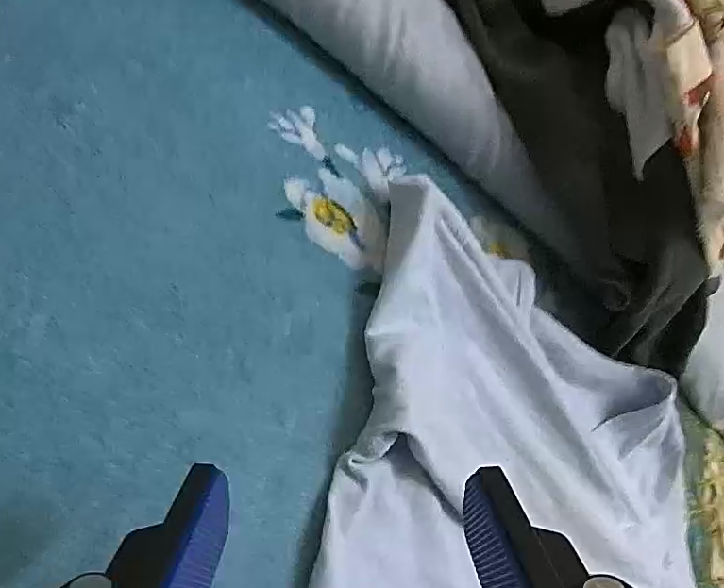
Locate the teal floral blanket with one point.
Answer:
[67, 265]

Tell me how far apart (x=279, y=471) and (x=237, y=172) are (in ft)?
0.43

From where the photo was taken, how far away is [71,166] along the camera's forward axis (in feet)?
0.64

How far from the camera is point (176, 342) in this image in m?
0.21

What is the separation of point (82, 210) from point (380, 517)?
0.17 metres

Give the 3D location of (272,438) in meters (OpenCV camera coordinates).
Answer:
(-0.035, 0.057, 0.221)

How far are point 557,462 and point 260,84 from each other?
287 millimetres

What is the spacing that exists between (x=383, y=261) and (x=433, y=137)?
9.7 cm

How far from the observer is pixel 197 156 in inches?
9.44

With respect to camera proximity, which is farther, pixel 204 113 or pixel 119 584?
pixel 204 113

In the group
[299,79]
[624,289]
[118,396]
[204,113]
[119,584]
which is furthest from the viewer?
[624,289]

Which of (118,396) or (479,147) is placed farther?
(479,147)

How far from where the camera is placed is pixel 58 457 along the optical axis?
0.536 feet

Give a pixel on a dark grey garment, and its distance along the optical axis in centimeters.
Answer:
(530,39), 35.6 centimeters

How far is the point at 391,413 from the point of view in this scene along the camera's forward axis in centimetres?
24.6

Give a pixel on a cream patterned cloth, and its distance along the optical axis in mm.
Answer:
(681, 39), 285 mm

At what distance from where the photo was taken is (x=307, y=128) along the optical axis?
11.47 inches

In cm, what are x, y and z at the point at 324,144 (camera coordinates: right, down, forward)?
(-1.9, -7.8, 29.6)

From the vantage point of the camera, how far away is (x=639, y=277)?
0.35 meters

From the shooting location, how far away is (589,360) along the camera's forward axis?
1.264 ft
